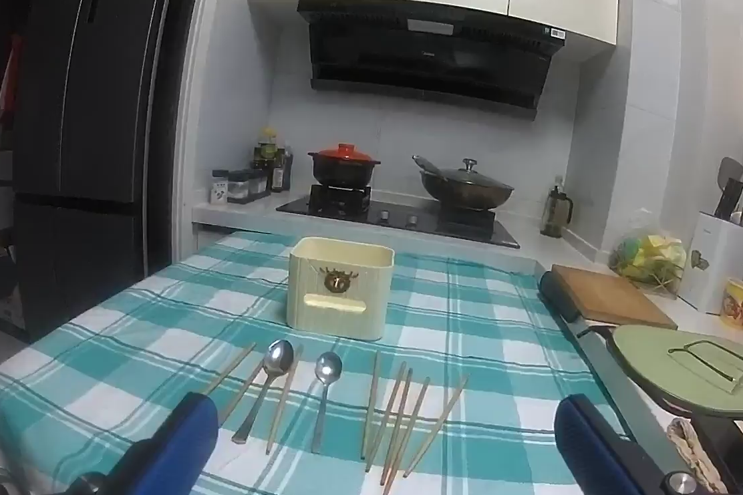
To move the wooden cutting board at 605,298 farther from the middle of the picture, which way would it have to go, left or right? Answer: Right
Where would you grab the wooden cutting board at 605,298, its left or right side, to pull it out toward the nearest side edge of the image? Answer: Right
